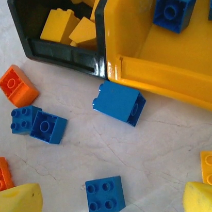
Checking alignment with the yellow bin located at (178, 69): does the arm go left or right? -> right
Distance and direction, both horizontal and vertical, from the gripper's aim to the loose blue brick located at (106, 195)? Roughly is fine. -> 0cm left, 8cm down
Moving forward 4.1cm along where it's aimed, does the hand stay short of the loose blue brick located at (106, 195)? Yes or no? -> yes
